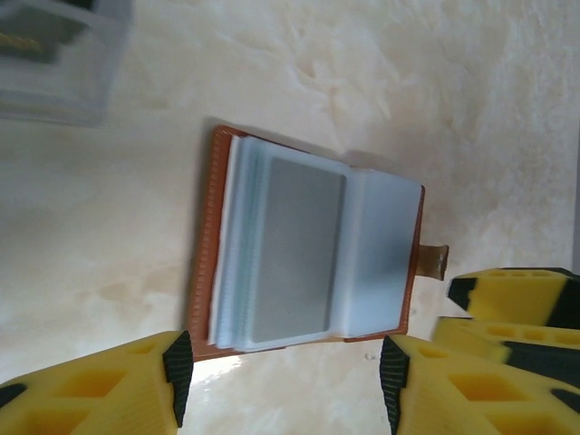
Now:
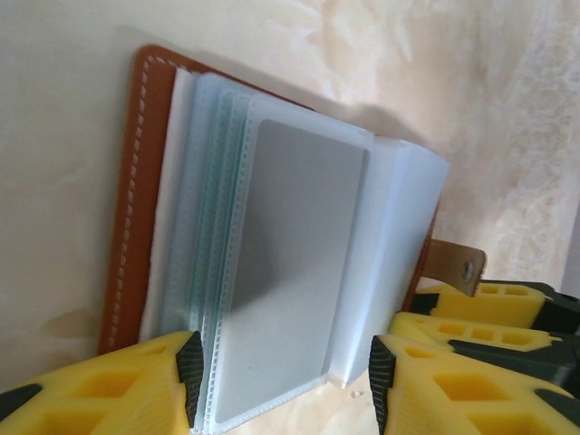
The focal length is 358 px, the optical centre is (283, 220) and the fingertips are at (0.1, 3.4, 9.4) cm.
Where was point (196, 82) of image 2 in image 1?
[241, 142]
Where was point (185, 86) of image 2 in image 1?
[235, 145]
